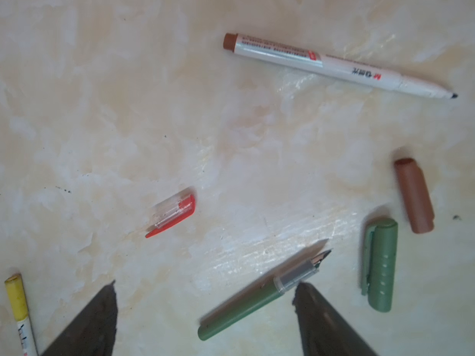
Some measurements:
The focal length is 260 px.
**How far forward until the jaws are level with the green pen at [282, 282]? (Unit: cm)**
6.1 cm

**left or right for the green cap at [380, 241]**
right

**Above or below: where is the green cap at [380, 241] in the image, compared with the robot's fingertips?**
above

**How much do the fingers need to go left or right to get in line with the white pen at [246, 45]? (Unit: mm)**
right 26 mm

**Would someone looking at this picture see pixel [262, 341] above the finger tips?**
no

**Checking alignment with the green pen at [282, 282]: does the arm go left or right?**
right

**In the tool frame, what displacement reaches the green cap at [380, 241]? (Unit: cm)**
right 11.0 cm, down 3.2 cm, forward 5.7 cm

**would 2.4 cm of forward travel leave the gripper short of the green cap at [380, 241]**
yes

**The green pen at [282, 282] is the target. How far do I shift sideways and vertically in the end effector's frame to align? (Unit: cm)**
right 5.6 cm, down 7.1 cm

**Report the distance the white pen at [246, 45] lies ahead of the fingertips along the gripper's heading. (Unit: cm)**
10.1 cm

